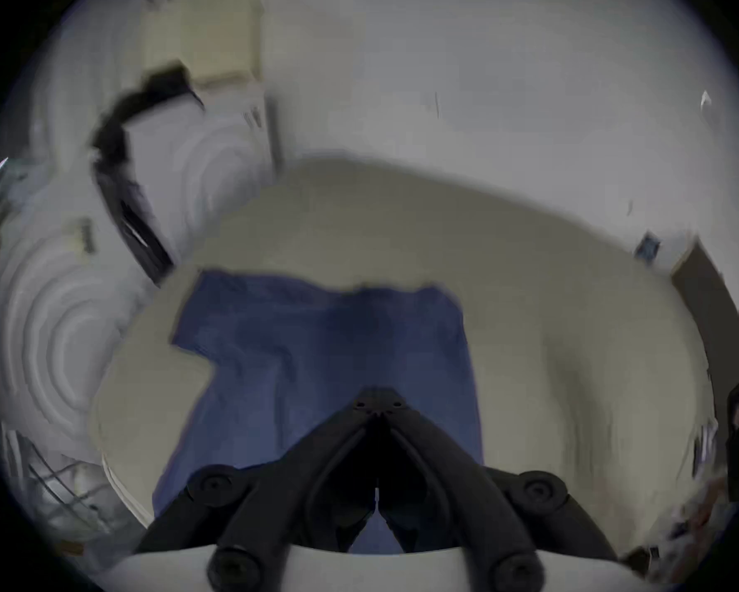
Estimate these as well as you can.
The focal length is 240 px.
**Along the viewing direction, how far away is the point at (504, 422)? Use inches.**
9.4 in

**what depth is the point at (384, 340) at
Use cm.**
29.1 cm

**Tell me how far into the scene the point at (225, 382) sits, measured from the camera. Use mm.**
258 mm

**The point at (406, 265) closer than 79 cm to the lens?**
Yes

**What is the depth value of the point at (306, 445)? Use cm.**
6.7 cm

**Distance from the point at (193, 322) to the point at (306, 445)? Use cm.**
34.7 cm

